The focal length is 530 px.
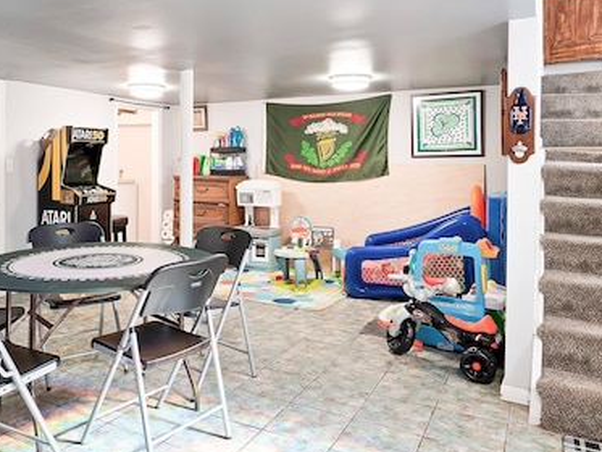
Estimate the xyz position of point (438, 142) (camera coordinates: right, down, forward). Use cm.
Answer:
(153, -96, 635)

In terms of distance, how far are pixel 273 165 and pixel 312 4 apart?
4.20m

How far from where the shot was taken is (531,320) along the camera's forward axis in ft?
10.9

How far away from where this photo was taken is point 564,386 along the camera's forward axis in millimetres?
2913

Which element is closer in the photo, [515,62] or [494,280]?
[515,62]

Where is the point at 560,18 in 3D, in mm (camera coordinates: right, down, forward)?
(2548, -2079, 5667)

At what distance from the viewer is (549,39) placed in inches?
225

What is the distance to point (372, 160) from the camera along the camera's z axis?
6.62m

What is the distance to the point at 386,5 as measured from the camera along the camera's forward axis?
3.00 metres

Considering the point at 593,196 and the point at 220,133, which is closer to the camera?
the point at 593,196

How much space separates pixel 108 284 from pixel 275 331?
2289 mm

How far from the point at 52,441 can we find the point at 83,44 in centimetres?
274

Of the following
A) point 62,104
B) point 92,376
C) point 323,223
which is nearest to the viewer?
point 92,376

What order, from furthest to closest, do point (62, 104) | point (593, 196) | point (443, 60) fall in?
point (62, 104) > point (443, 60) > point (593, 196)

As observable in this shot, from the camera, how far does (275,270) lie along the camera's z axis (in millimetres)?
6641

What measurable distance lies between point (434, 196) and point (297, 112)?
197cm

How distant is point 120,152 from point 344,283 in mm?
4146

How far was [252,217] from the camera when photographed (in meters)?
7.00

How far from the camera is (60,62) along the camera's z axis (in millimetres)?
4271

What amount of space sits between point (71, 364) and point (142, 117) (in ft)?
16.2

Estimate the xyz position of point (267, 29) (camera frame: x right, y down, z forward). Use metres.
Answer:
(-0.23, -1.28, 3.42)

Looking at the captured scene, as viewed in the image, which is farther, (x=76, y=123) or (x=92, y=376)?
(x=76, y=123)

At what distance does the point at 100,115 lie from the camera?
6.24 m
